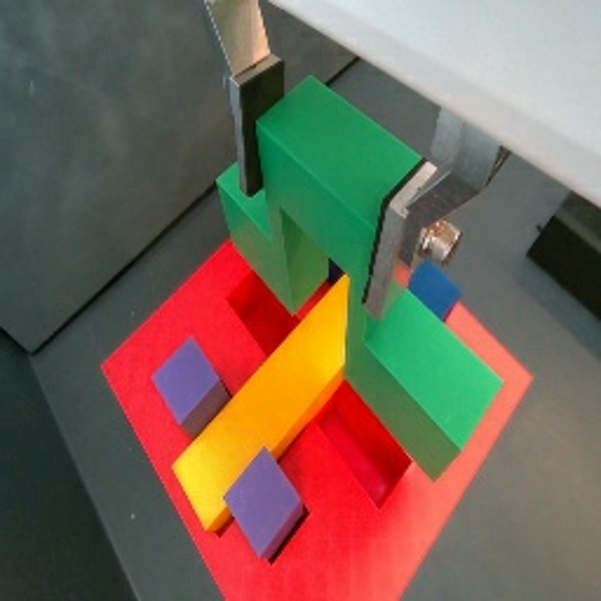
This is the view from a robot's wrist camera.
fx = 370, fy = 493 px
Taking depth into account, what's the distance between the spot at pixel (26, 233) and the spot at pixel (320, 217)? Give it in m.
About 0.312 meters.
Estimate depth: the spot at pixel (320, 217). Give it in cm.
14.4 centimeters, roughly.
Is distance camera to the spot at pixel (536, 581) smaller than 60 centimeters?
yes
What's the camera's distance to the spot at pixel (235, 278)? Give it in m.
0.304 meters from the camera.
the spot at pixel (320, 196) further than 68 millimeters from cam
yes
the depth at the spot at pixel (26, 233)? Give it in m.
Estimated at 0.328 meters.
